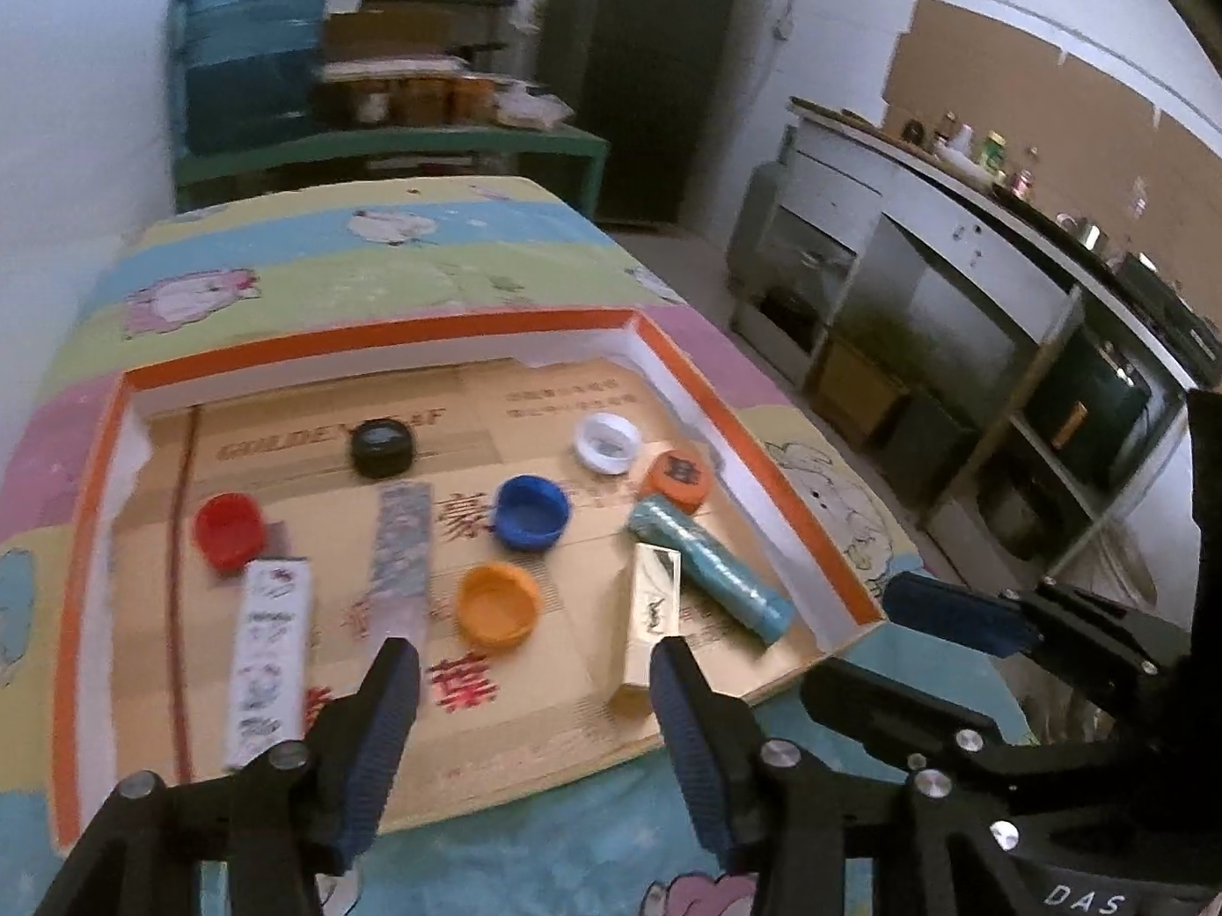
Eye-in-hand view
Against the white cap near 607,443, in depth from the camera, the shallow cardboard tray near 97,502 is closer.
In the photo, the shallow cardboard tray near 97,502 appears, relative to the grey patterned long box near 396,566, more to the left.
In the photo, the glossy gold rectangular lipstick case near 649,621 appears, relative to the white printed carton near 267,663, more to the right.
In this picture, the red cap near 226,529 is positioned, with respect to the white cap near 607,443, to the left.
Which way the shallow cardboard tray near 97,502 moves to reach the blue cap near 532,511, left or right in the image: right.
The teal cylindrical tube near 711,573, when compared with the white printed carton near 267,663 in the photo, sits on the right.
